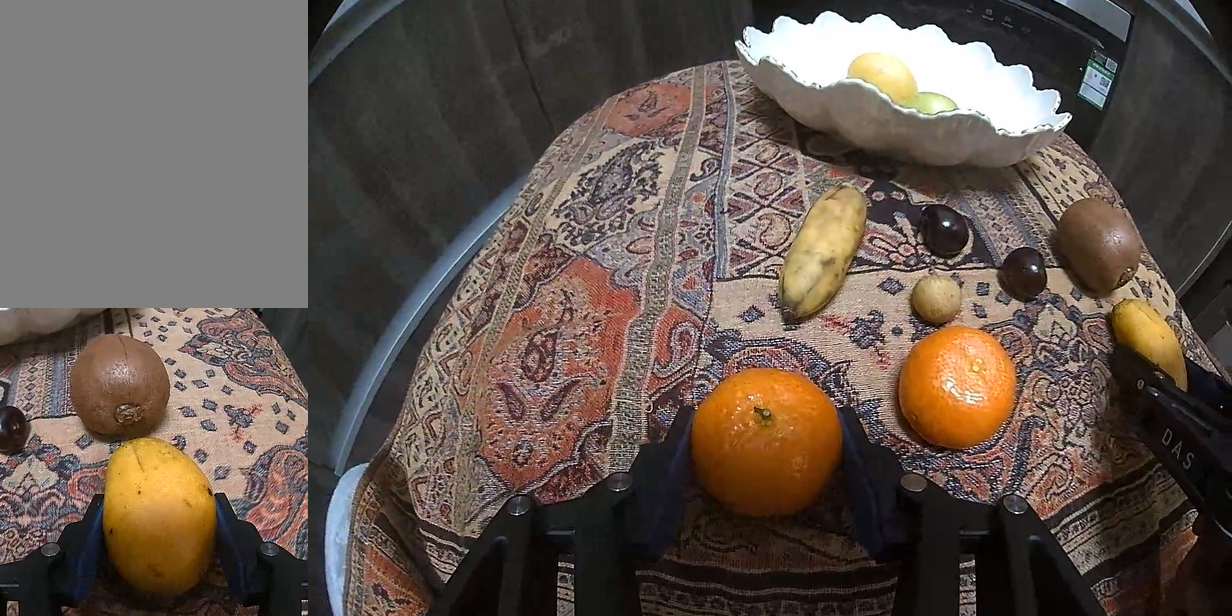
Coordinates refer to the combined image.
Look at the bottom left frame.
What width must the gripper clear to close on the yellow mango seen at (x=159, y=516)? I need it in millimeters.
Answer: 45 mm wide.
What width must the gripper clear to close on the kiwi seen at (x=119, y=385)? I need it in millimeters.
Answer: 55 mm wide.
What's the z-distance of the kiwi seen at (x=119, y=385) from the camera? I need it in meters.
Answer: That's 0.124 m.
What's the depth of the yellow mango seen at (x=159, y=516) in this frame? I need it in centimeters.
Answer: About 9.1 cm.
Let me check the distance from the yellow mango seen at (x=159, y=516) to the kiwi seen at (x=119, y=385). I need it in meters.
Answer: Estimated: 0.066 m.
